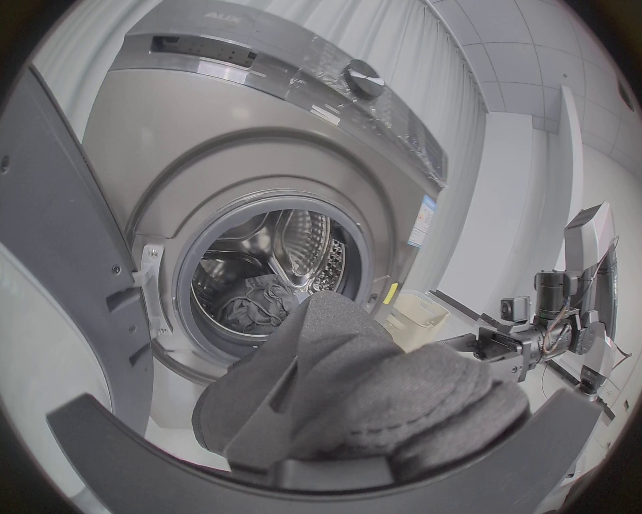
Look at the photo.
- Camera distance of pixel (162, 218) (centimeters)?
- 13.9 centimeters
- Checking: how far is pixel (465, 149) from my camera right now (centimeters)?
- 131.2 centimeters
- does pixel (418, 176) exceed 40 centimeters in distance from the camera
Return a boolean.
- false
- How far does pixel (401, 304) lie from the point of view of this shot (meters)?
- 0.883 meters
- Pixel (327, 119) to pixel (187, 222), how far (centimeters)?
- 19.4 centimeters
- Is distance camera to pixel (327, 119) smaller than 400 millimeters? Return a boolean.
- true
